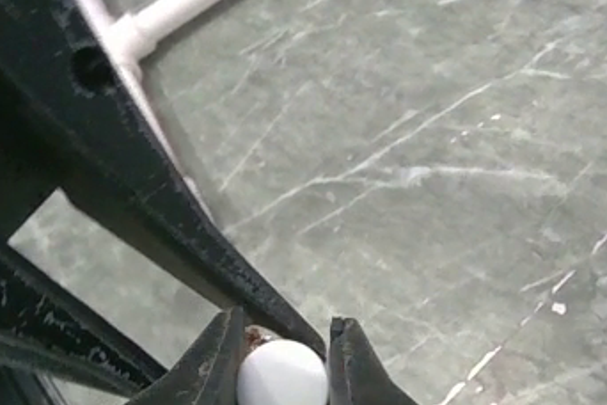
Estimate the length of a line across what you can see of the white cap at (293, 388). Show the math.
True size ≈ 1.2 cm
Opposite edges: (236, 388), (327, 388)
Apparent size = 327 − 236 = 91 px
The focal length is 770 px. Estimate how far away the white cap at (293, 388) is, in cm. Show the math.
Distance = focal length × true size / apparent size = 770 × 1.2 / 91 = 10.2 cm
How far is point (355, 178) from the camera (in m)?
0.493
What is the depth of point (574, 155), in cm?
44.7
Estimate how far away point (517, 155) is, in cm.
46.0
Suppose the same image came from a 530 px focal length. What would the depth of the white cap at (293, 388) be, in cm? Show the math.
Distance = focal length × true size / apparent size = 530 × 1.2 / 91 = 7.0 cm
